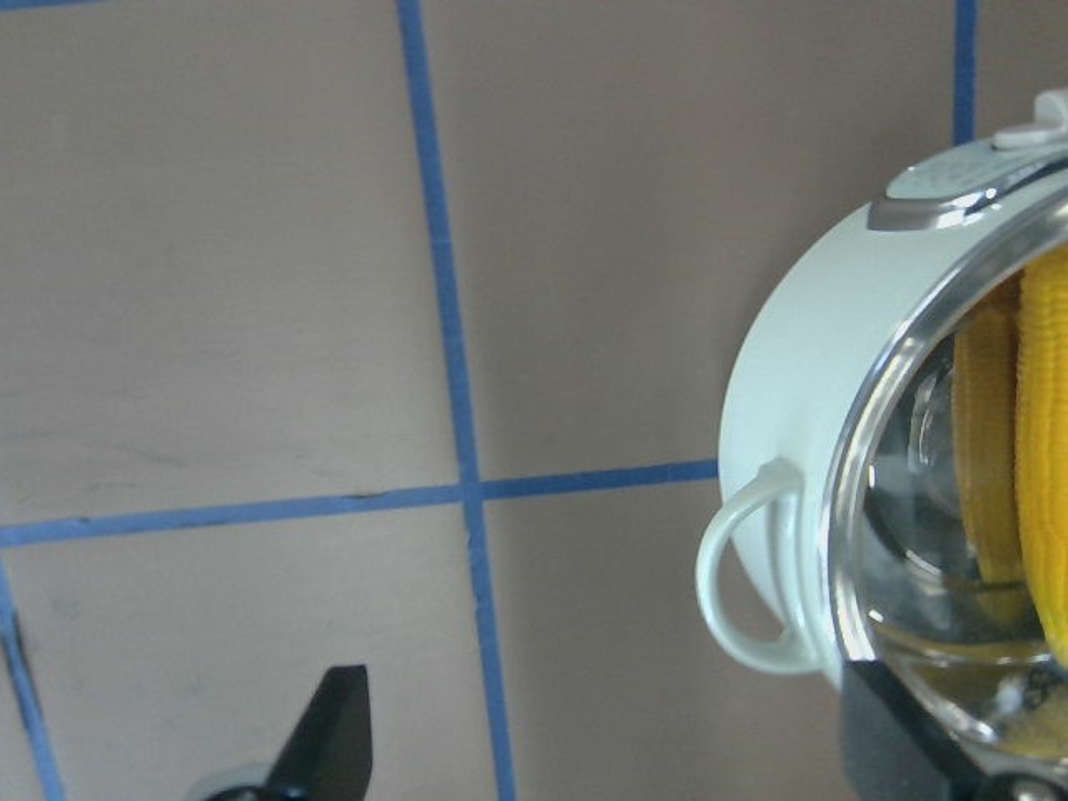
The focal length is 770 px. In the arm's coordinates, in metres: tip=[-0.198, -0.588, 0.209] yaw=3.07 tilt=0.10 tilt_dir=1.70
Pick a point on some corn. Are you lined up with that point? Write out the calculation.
Corn: pixel (1043, 291)
Spot straight below the gripper: (556, 438)
Gap right in the image ≈ 0.166 m
Gap up in the image ≈ 0.072 m
Image right, in the arm's axes = (cos(yaw), sin(yaw)) = (cos(3.07), sin(3.07)) = (-0.997, 0.072)
Image up, in the arm's axes = (-sin(yaw), cos(yaw)) = (-0.072, -0.997)
Move = gap right × image right + gap up × image up = 0.166 × (-0.997, 0.072) + 0.072 × (-0.072, -0.997) = (-0.171, -0.060) m
Goal = tip + move = (-0.198, -0.588) + (-0.171, -0.060) = (-0.369, -0.648) m
Length of the move = √((-0.171)² + (-0.060)²) = 0.181 m
Lined up (within 0.02 m)? 0.181 ≥ 0.02, so no
